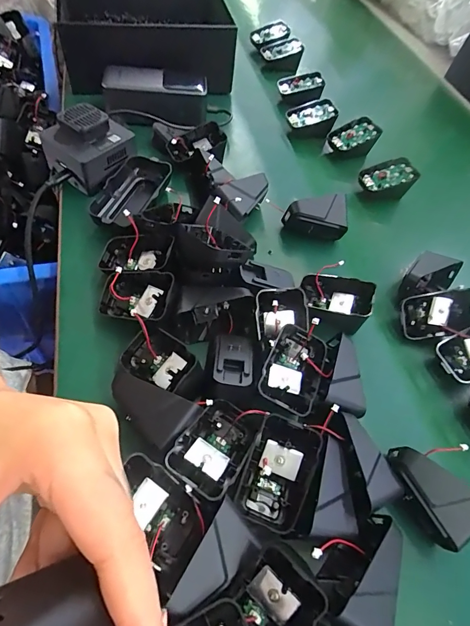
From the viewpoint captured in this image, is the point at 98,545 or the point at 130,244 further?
the point at 130,244

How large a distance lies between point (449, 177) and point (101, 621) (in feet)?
2.757

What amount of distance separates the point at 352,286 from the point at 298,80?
427 mm

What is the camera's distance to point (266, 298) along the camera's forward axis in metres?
0.322

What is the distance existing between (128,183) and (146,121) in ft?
0.335

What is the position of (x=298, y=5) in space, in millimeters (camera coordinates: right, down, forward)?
(167, -805, 989)

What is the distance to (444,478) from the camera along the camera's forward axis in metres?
0.257

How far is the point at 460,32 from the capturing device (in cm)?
84.9

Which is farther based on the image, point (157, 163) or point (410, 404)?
point (157, 163)

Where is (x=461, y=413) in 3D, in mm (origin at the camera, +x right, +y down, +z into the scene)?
(206, 91, 344)

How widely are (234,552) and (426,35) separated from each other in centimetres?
122.8

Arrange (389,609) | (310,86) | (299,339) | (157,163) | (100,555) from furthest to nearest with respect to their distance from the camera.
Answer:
1. (310,86)
2. (157,163)
3. (299,339)
4. (389,609)
5. (100,555)

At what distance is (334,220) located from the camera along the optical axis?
40.7cm

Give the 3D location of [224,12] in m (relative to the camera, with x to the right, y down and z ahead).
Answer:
(-0.017, -0.469, 0.589)

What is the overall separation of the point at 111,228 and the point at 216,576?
0.305 meters

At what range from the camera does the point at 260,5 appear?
1204mm

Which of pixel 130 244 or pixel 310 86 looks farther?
pixel 310 86

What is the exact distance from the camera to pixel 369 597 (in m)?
0.214

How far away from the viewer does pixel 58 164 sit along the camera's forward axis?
0.419m

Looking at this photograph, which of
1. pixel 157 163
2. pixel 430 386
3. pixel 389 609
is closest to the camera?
pixel 389 609

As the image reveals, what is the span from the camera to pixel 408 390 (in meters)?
0.370

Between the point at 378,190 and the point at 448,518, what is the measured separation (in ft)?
1.266

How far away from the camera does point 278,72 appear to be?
65.6 centimetres
